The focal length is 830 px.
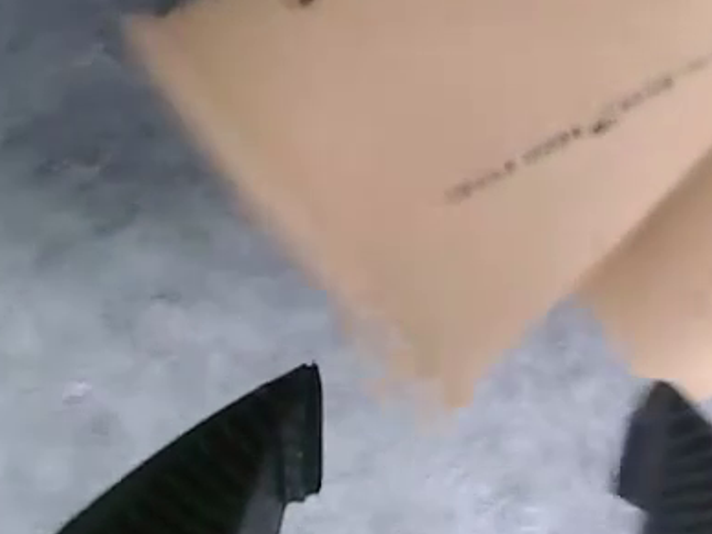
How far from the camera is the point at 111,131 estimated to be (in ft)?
0.482

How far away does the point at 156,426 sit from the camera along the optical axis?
189mm

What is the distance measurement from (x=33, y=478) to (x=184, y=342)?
0.153 feet

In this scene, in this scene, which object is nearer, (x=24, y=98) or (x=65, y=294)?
(x=24, y=98)

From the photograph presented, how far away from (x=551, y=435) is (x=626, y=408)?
25mm

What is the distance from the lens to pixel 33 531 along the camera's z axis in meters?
0.195

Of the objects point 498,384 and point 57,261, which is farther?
point 498,384

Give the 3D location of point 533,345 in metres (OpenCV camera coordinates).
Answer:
(0.046, 0.021, 0.215)

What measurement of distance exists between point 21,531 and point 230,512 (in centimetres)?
11.7

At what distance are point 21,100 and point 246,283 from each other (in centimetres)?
5.7

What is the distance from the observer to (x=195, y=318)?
0.576 feet

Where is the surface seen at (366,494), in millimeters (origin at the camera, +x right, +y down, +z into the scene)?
(3, 63, 229)

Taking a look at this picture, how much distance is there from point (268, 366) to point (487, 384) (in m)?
0.062

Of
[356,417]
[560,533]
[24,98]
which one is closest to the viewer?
[24,98]

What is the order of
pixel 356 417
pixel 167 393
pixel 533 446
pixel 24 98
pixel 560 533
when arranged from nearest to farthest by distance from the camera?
pixel 24 98 < pixel 167 393 < pixel 356 417 < pixel 533 446 < pixel 560 533

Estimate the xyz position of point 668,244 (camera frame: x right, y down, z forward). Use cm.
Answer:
(5.9, -0.4, 15.4)

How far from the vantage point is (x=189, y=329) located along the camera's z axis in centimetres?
17.7

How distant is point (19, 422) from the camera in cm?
17.6

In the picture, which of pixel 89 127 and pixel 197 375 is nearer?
pixel 89 127

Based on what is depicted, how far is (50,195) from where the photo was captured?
5.91 inches

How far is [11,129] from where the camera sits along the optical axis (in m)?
0.142

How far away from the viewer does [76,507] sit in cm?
19.5

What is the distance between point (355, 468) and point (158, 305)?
0.079 m
